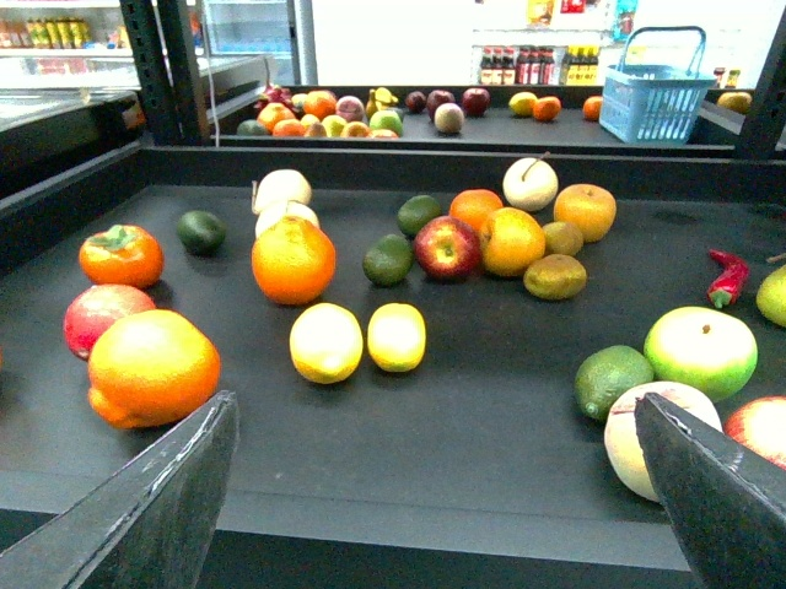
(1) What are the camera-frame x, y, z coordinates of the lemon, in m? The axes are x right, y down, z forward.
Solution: (0.003, 0.036, 0.472)
